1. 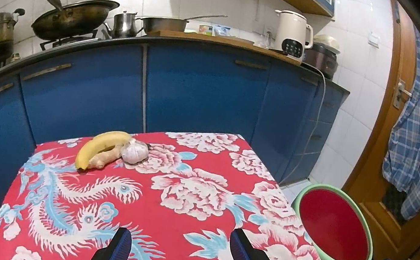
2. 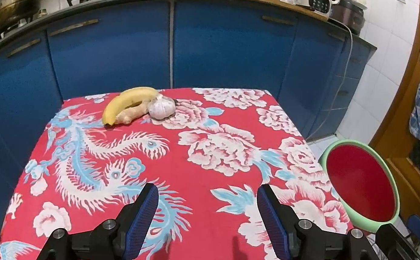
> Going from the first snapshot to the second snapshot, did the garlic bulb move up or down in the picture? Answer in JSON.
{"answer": "up"}
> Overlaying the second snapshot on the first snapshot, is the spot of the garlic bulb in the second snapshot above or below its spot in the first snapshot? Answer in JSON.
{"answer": "above"}
